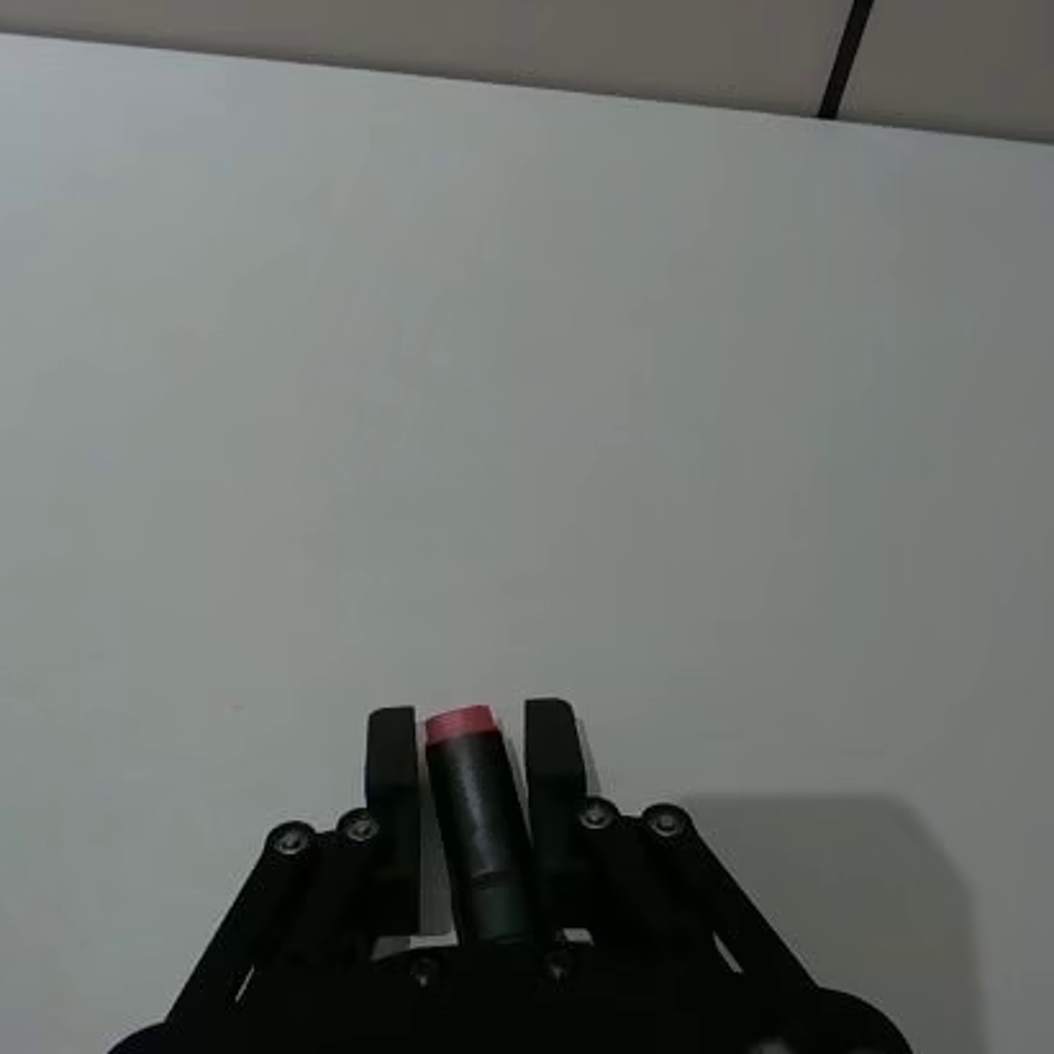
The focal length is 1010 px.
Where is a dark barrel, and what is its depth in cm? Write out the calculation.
Location: (478, 827)
Endpoints: (441, 835), (522, 820)
Apparent size = sqrt((522 - 441)**2 + (835 - 820)**2) = 82 px
Real size ~ 1.2 cm
Distance = focal length * real size / apparent size = 1010 * 1.2 / 82 = 14.8 cm
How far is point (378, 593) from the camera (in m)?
0.198
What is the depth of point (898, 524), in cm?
21.1
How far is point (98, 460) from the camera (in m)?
0.218
